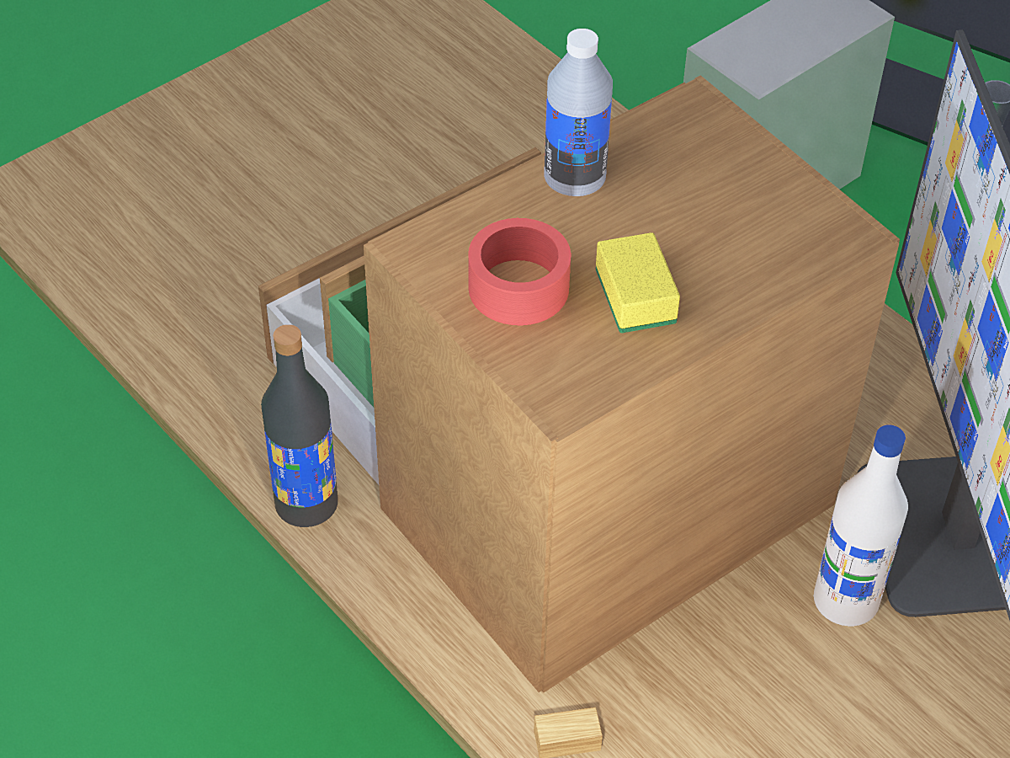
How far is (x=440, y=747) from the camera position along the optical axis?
2947mm

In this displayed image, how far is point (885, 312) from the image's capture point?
2448mm

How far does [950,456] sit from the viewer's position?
2.282 meters

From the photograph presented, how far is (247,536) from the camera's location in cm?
320.5

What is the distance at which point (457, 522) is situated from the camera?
2035 millimetres

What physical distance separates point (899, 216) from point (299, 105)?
1503mm

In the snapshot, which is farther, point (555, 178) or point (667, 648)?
point (667, 648)

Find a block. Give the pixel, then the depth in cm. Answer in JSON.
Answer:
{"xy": [567, 733], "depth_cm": 200.1}

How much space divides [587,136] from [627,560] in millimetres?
452

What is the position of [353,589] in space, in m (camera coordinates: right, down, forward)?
(-0.176, 0.244, 2.155)

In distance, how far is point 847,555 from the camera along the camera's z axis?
80.23 inches

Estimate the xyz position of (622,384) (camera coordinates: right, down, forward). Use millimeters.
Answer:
(112, 5, 1775)

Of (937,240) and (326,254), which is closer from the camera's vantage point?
(937,240)

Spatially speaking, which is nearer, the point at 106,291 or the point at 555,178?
the point at 555,178

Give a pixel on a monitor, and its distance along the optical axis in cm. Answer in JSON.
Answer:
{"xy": [959, 357], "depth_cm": 208.7}

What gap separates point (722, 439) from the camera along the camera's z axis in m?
1.939

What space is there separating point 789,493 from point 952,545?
0.218m

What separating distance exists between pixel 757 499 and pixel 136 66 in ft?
7.644

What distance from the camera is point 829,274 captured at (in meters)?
1.872
